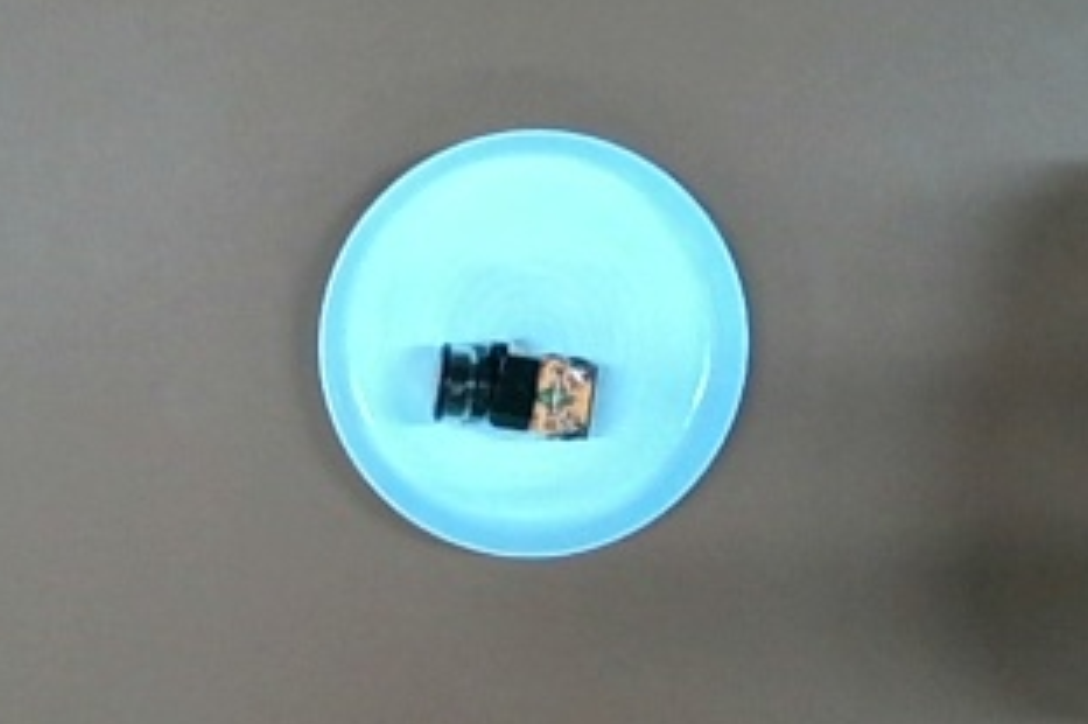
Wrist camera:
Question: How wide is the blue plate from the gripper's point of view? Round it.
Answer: Roughly 0.19 m

